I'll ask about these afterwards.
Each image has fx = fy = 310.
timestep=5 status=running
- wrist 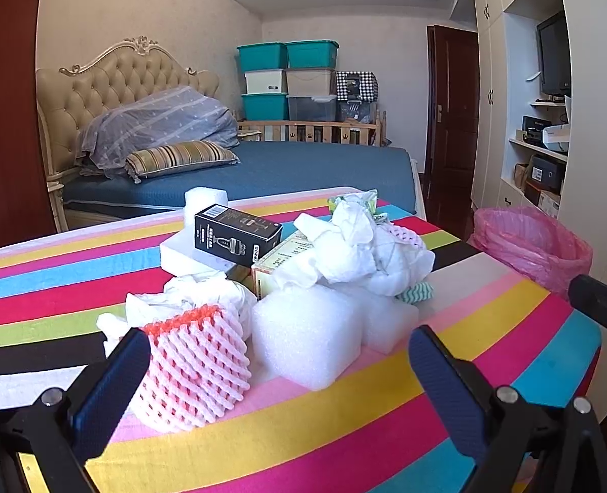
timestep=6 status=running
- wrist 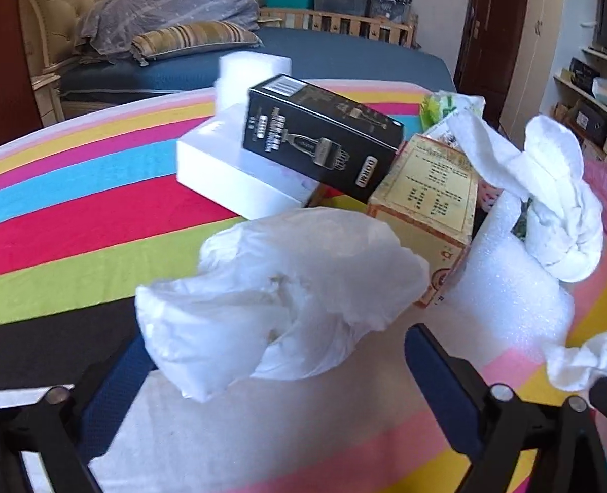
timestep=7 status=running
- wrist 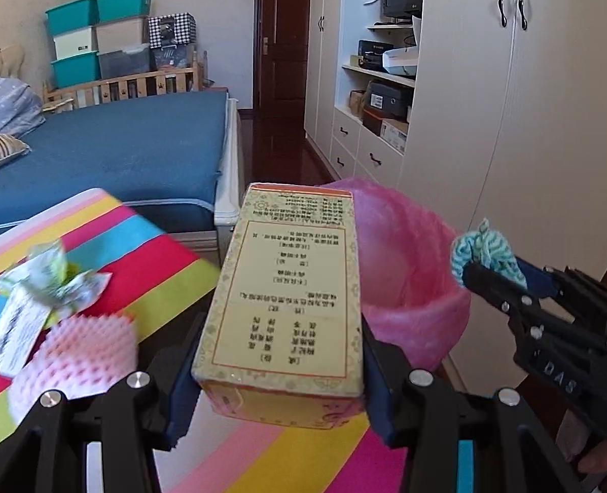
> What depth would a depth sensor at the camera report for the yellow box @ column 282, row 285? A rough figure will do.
0.1 meters.
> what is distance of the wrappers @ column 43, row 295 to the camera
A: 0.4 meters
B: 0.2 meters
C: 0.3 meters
B
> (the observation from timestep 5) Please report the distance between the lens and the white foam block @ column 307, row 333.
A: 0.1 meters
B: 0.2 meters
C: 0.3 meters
B
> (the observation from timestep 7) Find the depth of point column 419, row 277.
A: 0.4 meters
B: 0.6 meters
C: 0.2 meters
A
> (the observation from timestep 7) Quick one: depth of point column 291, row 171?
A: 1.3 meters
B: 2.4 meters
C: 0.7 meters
B
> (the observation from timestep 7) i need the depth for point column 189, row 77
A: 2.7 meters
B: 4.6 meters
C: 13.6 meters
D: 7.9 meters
A
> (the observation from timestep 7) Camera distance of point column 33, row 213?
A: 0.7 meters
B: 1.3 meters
A
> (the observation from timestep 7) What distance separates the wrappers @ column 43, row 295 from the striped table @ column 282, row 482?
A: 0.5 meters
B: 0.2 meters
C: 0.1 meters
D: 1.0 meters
B
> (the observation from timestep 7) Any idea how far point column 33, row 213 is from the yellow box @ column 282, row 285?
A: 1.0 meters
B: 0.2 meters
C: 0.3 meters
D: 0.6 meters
A
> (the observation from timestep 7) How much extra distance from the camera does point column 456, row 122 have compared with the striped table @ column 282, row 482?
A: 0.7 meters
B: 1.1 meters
A
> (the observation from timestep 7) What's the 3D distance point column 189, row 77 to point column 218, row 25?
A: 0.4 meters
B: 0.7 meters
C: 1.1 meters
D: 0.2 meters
C
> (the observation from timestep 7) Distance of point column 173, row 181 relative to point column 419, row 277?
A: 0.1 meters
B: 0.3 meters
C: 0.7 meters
C
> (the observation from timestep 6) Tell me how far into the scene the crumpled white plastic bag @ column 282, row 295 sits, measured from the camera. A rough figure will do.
0.1 meters.
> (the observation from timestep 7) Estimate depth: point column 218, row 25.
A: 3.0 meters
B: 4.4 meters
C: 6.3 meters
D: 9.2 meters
A
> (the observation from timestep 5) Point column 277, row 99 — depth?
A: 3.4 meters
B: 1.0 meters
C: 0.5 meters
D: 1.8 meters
A
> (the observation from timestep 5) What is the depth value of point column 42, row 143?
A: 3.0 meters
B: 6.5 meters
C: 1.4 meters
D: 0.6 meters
C
